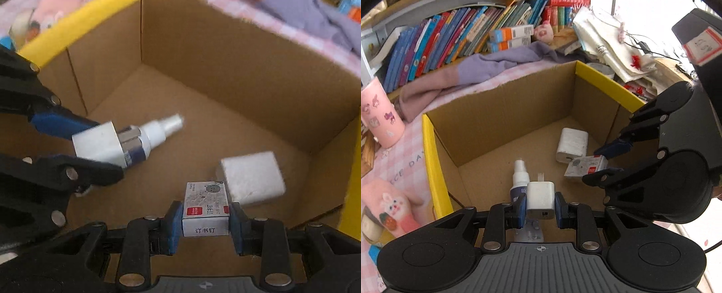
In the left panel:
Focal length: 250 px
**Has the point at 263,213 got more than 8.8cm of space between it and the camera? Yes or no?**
yes

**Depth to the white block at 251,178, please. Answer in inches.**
Estimated at 7.9in.

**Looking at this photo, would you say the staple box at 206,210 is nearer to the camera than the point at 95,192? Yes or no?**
yes

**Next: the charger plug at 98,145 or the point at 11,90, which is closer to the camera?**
The point at 11,90 is closest.

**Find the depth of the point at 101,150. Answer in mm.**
Estimated at 144mm.

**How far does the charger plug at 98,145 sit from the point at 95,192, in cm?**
My estimate is 8.6cm.

